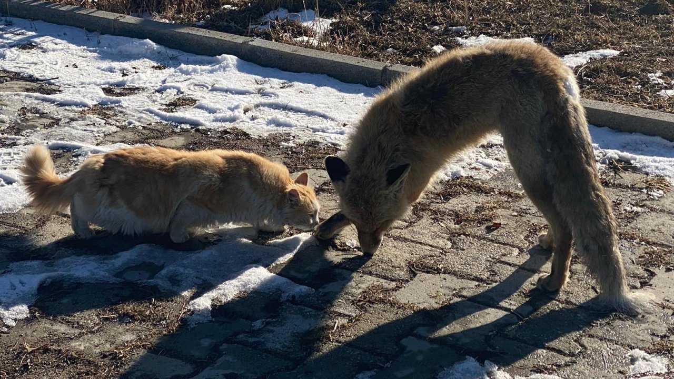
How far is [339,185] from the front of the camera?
16.8 feet

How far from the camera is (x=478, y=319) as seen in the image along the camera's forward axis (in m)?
4.36

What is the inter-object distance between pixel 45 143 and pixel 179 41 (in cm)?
360

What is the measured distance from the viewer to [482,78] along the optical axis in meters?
5.02

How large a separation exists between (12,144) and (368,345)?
469cm

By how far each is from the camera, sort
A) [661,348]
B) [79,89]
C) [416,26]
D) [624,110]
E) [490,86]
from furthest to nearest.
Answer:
1. [416,26]
2. [79,89]
3. [624,110]
4. [490,86]
5. [661,348]

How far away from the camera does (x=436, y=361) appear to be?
12.9 feet

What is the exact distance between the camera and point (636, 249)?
204 inches

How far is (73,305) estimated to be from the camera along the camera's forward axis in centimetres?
443

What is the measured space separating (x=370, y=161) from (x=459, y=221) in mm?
1133

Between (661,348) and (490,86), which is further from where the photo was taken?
(490,86)

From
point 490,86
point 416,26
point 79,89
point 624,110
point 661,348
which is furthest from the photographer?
point 416,26

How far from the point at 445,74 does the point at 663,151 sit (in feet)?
9.48

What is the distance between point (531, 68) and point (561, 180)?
3.00 feet

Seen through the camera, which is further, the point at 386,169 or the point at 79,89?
the point at 79,89

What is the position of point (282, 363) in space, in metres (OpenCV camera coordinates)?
(-0.31, 1.00, 3.91)

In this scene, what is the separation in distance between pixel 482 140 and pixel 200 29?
5.94 metres

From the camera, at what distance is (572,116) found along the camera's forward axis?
4.64 meters

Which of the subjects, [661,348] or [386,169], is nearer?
[661,348]

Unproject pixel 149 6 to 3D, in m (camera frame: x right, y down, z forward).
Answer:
(-3.10, -3.04, 11.29)

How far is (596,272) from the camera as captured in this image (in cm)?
427

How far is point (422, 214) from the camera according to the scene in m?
5.86

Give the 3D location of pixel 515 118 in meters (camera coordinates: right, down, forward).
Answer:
(1.25, -0.50, 4.77)
